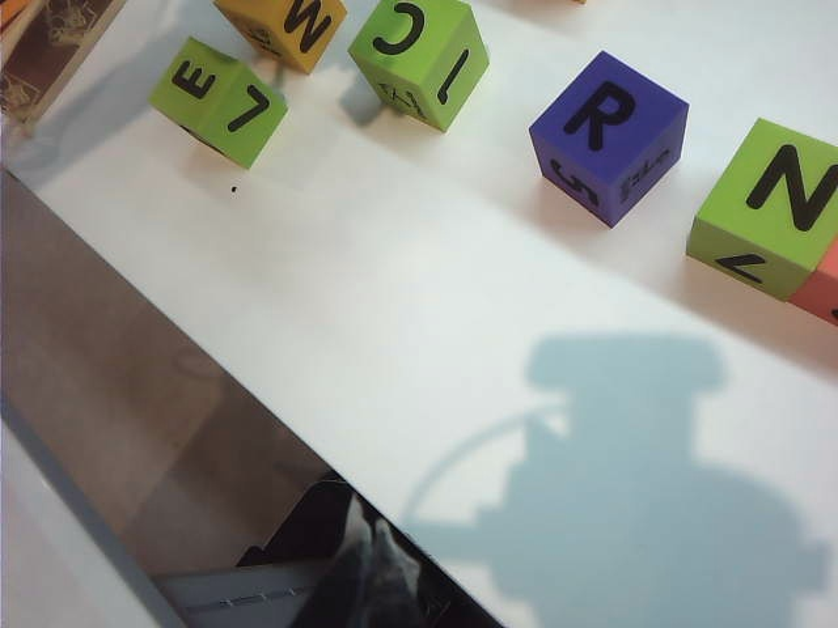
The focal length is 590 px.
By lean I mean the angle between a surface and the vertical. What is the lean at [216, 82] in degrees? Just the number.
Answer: 88
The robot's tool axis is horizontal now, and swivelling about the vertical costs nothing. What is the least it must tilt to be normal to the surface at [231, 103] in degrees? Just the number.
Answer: 3
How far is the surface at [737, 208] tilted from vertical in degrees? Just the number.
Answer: 90
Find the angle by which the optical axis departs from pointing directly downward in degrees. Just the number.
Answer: 23
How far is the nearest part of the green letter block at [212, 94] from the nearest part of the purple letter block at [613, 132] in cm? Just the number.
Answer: 18.0
